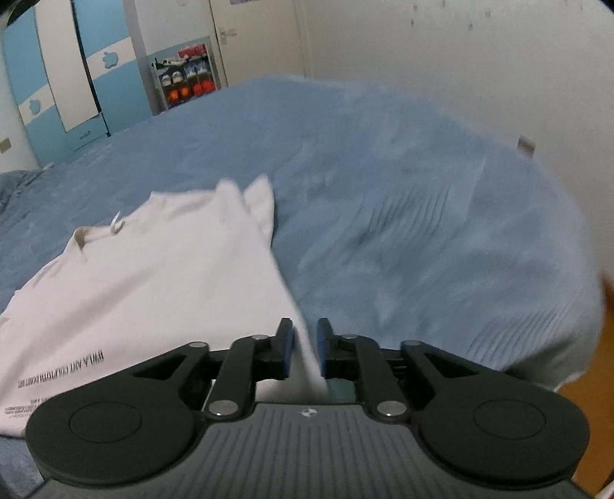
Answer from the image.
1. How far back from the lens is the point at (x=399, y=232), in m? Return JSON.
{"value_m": 0.243}
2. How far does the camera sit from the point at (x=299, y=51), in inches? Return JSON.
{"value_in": 86.0}
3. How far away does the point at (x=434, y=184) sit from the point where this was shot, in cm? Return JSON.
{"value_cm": 27.4}
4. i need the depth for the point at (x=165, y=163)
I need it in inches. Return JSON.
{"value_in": 23.1}
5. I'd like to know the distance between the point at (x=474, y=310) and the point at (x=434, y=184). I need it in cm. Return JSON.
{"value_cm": 15.1}
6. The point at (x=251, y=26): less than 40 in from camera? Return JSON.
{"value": false}
